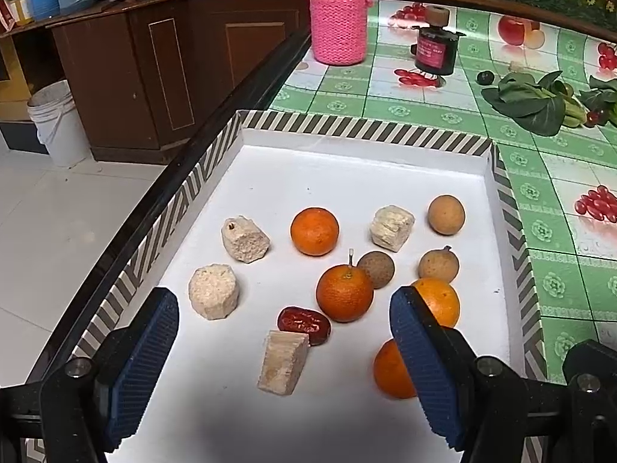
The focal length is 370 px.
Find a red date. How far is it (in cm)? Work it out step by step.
Location: (303, 323)
Edges: (281, 311), (329, 336)
Apparent span = √((329 - 281)² + (336 - 311)²) = 54 px
Real span ≈ 2.9 cm
Distance = focal length × real span / apparent span = 370 × 2.9 / 54 = 19.9 cm
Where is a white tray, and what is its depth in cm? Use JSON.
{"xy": [362, 451], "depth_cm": 14.3}
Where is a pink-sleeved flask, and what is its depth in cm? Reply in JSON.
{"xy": [339, 6], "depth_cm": 42.1}
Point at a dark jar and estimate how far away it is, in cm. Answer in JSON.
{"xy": [435, 48], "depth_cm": 43.5}
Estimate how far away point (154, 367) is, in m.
0.09
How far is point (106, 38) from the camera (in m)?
1.23
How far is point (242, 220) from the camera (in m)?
0.23
